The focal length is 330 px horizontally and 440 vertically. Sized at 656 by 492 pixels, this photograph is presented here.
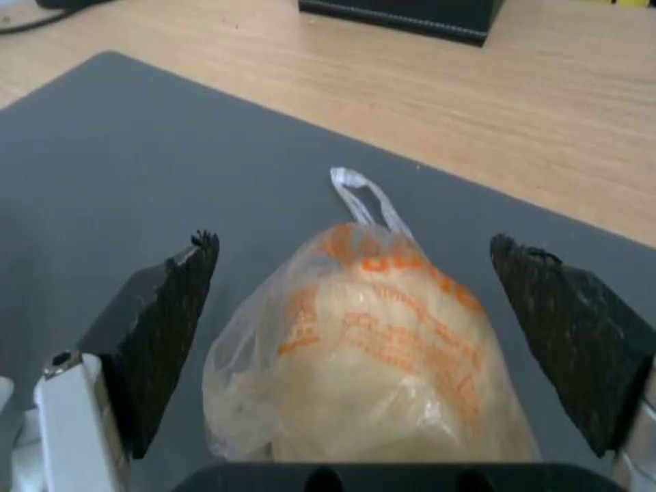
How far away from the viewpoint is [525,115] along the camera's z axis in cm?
22.1

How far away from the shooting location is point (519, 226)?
165 mm

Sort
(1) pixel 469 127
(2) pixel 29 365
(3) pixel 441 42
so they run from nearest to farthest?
(2) pixel 29 365
(1) pixel 469 127
(3) pixel 441 42

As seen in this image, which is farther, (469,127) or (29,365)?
(469,127)

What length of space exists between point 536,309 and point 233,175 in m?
0.167

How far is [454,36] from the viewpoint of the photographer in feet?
0.947

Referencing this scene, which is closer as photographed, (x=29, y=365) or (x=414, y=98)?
(x=29, y=365)

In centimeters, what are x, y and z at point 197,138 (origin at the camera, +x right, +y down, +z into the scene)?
(-9.1, -5.6, 23.0)

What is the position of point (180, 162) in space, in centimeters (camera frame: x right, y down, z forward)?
(-9.6, -4.1, 21.6)

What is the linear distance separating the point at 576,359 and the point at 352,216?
4.37 inches

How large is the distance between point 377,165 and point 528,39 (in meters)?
0.189

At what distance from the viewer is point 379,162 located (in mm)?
201

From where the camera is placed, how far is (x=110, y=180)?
21.0 cm

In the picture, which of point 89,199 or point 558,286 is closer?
point 558,286

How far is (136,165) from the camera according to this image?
21.7 cm

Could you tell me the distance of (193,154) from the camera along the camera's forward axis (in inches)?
8.65

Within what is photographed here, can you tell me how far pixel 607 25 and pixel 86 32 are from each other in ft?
1.692

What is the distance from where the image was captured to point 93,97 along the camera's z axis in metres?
0.276

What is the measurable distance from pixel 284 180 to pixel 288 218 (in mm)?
26

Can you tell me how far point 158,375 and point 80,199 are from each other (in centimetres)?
16.9

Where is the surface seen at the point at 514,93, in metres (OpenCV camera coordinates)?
(0.134, -0.082, 0.236)

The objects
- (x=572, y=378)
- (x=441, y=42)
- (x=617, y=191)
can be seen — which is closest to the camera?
(x=572, y=378)

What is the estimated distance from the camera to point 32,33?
1.224 ft
